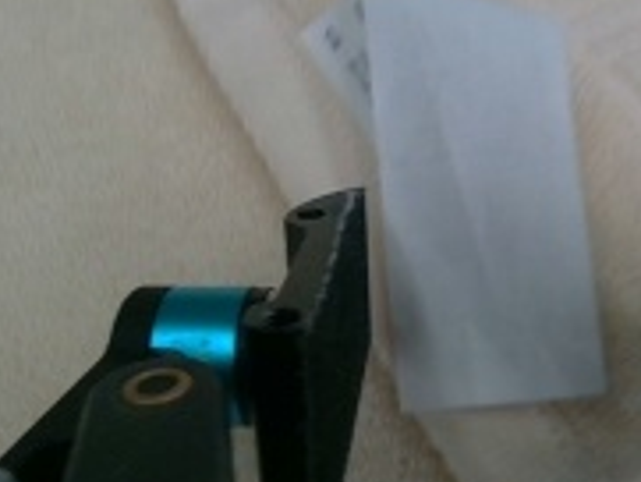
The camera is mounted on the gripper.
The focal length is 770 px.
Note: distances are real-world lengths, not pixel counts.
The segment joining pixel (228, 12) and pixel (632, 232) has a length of 3 inches.
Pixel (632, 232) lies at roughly 5 inches from the camera.
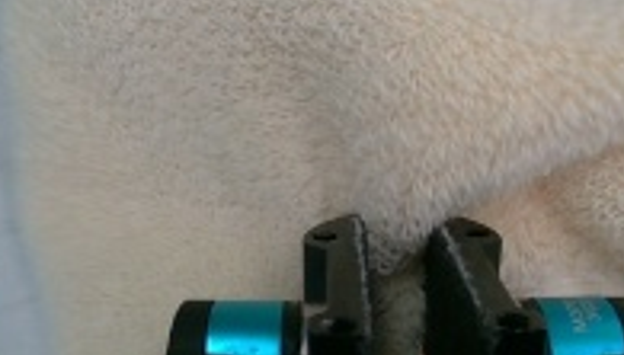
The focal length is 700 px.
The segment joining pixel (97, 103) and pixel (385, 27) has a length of 3 inches.
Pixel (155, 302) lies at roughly 6 inches from the camera.
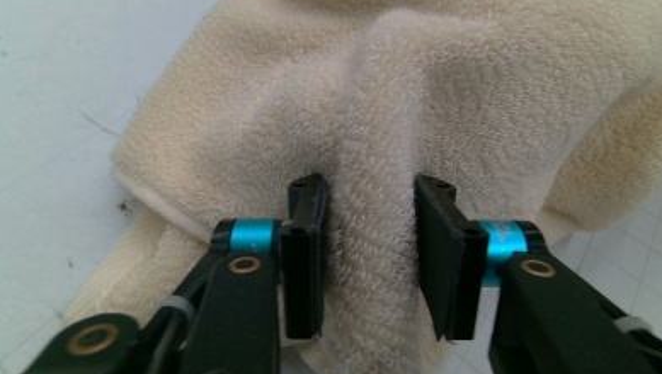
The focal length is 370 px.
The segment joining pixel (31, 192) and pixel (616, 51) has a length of 8 inches.
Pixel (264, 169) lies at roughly 4 inches from the camera.
